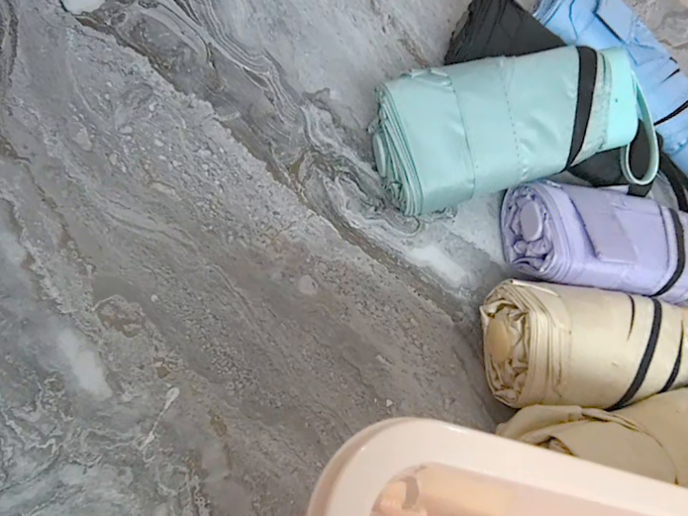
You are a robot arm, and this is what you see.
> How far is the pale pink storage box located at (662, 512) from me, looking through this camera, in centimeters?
19.8 cm.
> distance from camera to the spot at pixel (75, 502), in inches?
10.6 in.
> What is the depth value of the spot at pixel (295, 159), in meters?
0.365 m.
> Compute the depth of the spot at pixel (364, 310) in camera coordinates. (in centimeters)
34.7 cm.
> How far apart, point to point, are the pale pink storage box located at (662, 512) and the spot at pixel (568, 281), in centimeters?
17.8 cm.
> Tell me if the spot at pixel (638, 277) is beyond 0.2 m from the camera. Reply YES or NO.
YES.
